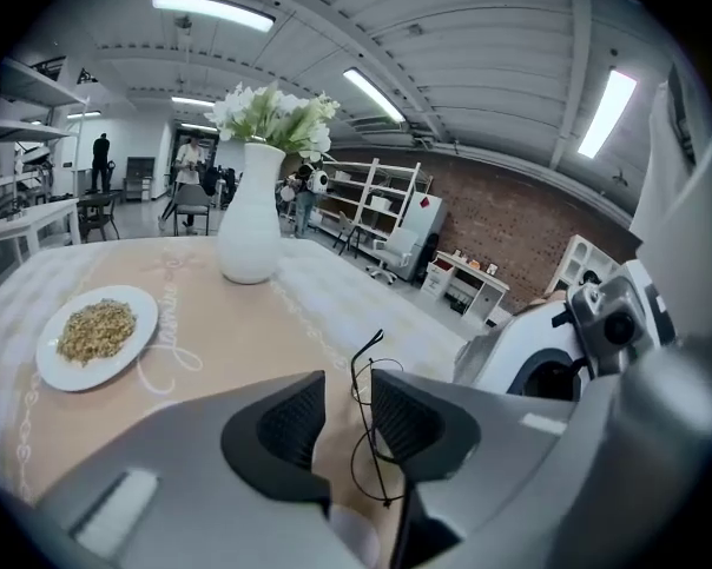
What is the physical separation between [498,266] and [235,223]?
3.428 metres

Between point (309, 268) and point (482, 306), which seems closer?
point (309, 268)

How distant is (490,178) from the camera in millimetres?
2386

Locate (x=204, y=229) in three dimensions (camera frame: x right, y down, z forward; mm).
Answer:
(-2429, -900, 2226)

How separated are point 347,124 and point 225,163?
3382mm

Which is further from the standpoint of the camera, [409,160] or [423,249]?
[409,160]

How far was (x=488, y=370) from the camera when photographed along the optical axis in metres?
0.071

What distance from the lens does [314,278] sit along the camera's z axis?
34.8 centimetres

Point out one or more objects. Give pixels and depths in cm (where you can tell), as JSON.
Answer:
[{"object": "table", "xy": [22, 410]}, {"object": "peach runner", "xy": [223, 339], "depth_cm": 15.4}, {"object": "glasses", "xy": [369, 435]}]

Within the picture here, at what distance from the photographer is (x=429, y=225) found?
267.8 cm

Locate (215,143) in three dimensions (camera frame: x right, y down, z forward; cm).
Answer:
(-390.2, -401.9, 328.1)

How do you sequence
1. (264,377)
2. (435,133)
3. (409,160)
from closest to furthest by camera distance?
1. (264,377)
2. (435,133)
3. (409,160)

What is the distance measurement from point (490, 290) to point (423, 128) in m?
3.101

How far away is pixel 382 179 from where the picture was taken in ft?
11.601

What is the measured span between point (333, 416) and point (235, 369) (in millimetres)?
98

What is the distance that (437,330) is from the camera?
319mm

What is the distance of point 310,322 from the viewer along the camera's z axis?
0.230 metres

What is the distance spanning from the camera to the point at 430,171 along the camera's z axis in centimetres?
302.5
